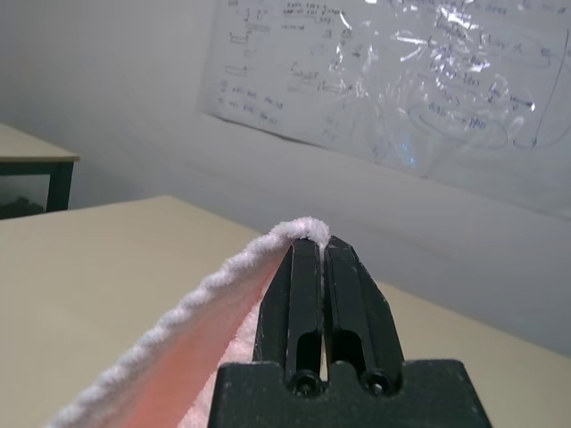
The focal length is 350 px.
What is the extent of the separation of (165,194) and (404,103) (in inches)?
37.90

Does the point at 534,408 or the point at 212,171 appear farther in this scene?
the point at 212,171

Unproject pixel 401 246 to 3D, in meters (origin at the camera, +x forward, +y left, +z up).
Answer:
(1.179, -0.404, -0.103)

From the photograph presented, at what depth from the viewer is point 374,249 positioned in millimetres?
1208

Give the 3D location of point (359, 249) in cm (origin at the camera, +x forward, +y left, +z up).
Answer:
(122.3, -27.2, -11.7)

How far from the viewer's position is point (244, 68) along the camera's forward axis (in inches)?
48.77

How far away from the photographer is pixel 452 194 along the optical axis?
1108 millimetres

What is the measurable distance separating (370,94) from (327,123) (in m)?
0.17

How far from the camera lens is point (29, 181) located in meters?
1.61

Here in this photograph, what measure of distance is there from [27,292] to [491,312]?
4.037ft

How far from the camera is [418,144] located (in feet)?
3.67

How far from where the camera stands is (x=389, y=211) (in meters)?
1.17

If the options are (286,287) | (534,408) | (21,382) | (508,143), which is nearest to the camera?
(286,287)

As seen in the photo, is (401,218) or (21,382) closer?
(21,382)

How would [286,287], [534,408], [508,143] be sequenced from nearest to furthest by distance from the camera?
[286,287]
[534,408]
[508,143]

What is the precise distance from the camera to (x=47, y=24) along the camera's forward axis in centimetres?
146.4

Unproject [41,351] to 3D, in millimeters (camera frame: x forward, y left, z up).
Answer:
(406, 280, -159)

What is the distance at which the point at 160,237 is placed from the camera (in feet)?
2.56

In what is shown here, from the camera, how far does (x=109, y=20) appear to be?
136.9 centimetres

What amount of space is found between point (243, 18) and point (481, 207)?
1.01m

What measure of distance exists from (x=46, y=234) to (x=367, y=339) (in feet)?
2.41

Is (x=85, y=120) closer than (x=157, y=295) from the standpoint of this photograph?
No

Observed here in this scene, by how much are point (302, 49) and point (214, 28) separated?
0.34 meters
